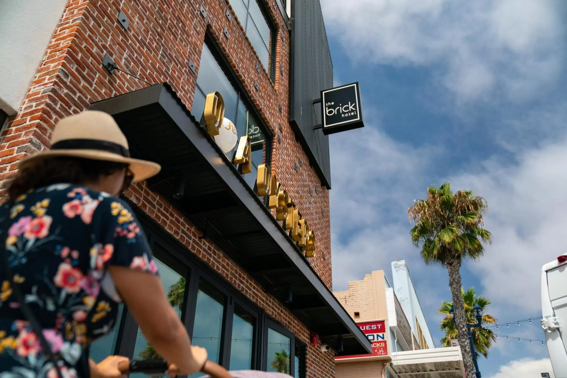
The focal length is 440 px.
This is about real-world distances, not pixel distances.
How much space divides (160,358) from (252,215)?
3922 mm

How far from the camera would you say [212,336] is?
5941 millimetres

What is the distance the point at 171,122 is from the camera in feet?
13.6

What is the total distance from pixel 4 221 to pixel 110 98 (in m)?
3.26

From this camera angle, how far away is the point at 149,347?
15.2 feet

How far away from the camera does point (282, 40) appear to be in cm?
1203

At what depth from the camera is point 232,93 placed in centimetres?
854

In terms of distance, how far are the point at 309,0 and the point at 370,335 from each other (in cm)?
1409

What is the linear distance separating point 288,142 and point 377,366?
37.2 feet

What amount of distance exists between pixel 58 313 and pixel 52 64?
12.2 feet

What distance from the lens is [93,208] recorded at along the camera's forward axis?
1.29 metres

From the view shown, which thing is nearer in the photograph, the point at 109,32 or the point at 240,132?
the point at 109,32

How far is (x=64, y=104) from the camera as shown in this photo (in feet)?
13.4

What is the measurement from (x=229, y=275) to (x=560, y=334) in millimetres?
4792

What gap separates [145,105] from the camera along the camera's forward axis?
13.1ft

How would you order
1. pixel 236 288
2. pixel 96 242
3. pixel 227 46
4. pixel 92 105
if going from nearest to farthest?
pixel 96 242 → pixel 92 105 → pixel 236 288 → pixel 227 46

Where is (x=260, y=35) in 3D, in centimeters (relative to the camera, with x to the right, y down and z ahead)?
(-58, -381, 1084)

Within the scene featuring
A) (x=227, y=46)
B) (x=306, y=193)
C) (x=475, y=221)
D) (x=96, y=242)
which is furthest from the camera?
(x=475, y=221)

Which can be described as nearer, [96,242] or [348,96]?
[96,242]

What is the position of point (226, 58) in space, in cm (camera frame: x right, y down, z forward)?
(-108, -246, 824)

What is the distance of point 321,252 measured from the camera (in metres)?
11.9

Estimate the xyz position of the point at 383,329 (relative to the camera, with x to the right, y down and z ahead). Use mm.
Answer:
(4389, 6207, 19297)

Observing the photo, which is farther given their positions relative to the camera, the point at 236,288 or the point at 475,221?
the point at 475,221
